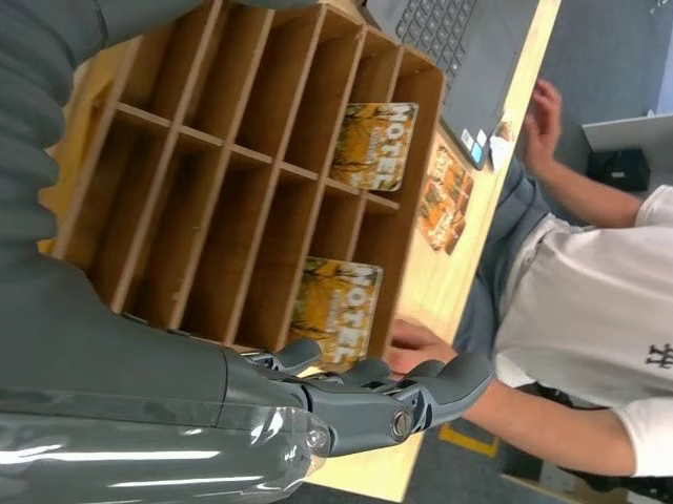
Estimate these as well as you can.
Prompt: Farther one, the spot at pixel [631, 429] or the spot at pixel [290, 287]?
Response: spot at pixel [631, 429]

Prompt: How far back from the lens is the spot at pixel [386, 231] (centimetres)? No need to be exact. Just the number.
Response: 29

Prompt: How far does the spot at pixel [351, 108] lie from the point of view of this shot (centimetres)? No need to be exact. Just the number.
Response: 30

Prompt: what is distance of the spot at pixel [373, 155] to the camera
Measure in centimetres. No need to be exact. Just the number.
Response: 29

